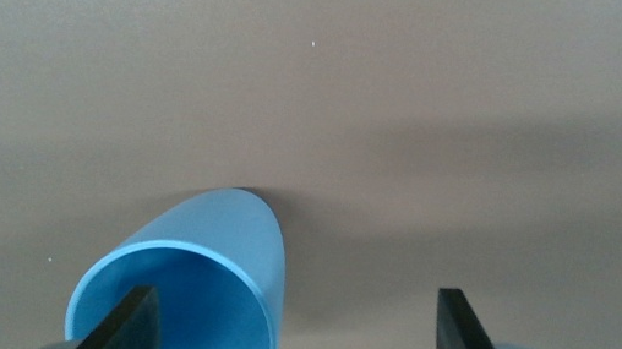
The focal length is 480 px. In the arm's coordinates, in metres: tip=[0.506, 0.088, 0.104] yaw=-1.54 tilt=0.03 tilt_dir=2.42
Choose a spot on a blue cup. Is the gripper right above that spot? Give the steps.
Blue cup: at (212, 254)
Where the gripper would land: (316, 206)
Error right in the image ≈ -0.030 m
Error up in the image ≈ 0.017 m (measured in the arm's xy plane; from this camera angle, the point appears below the landing spot)
Image right, in the arm's axes = (cos(yaw), sin(yaw)) = (cos(-1.54), sin(-1.54)) = (0.031, -1.000)
Image up, in the arm's axes = (-sin(yaw), cos(yaw)) = (1.000, 0.031)
Move = error right · image right + error up · image up = -0.030 · (0.031, -1.000) + 0.017 · (1.000, 0.031) = (0.016, 0.031) m
Goal = tip + move = (0.506, 0.088) + (0.016, 0.031) = (0.522, 0.119) m
Length of the move = √(0.016² + 0.031²) = 0.035 m
Lined up (within 0.02 m)? 0.035 ≥ 0.02, so no
